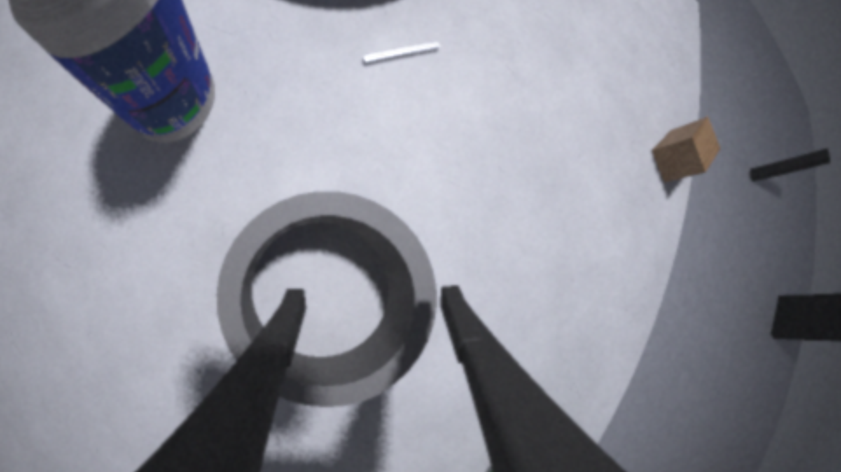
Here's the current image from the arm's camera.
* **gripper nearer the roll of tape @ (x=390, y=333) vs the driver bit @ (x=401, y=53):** The roll of tape
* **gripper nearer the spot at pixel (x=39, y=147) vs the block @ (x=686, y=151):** The spot at pixel (x=39, y=147)
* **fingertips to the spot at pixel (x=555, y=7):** 161 millimetres to the right, 162 millimetres up and 178 millimetres forward
